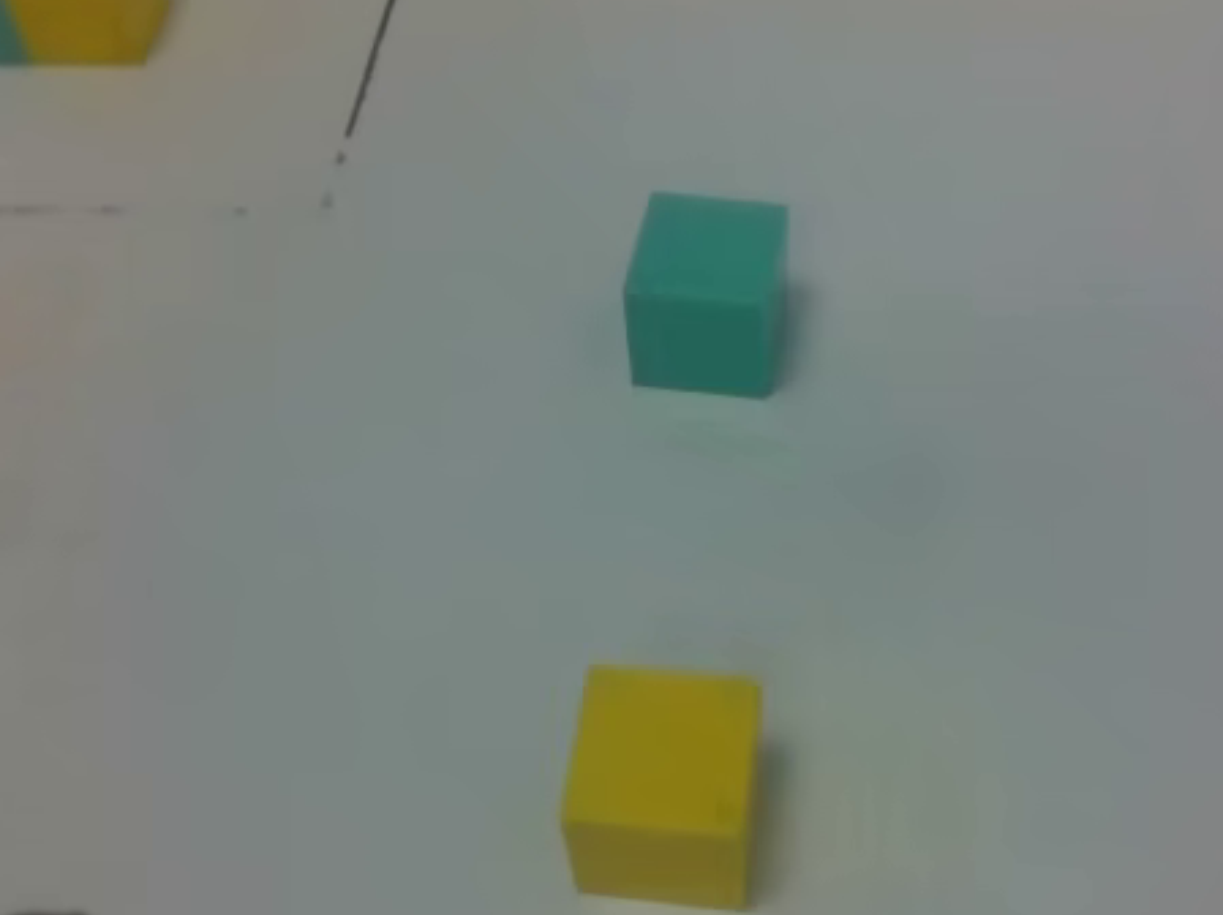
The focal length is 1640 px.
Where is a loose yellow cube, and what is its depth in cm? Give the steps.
Position in the image: (660, 780)
Opposite edges: (652, 901), (670, 670)
Size in pixels = sqrt((670 - 652)**2 + (901 - 670)**2) = 232 px
Real size ~ 4.8 cm
Depth = focal length * real size / size in pixels = 1640 * 4.8 / 232 = 33.9 cm
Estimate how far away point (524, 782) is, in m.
0.363
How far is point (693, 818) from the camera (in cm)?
31.5
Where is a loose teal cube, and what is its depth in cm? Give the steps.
Position in the image: (706, 292)
Opposite edges: (696, 389), (716, 197)
Size in pixels = sqrt((716 - 696)**2 + (389 - 197)**2) = 193 px
Real size ~ 4.9 cm
Depth = focal length * real size / size in pixels = 1640 * 4.9 / 193 = 41.6 cm
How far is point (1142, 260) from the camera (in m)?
0.453
